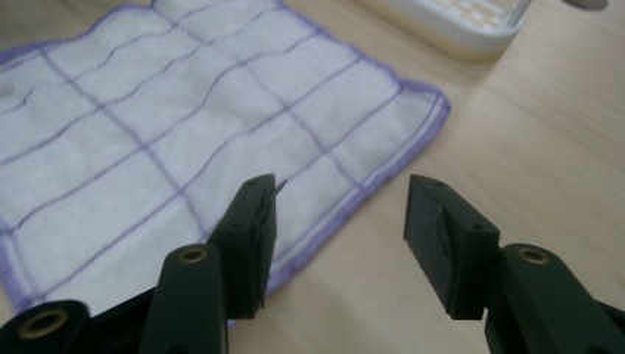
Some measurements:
- the depth at the spot at column 624, row 248?
A) 6.2 cm
B) 17.8 cm
C) 10.5 cm
D) 3.6 cm
- B
- Estimate depth: the spot at column 245, row 278.
A) 4.2 cm
B) 7.2 cm
- B
- Is the gap between the camera and the spot at column 546, row 331 smaller than 8 cm?
A) Yes
B) No
- A
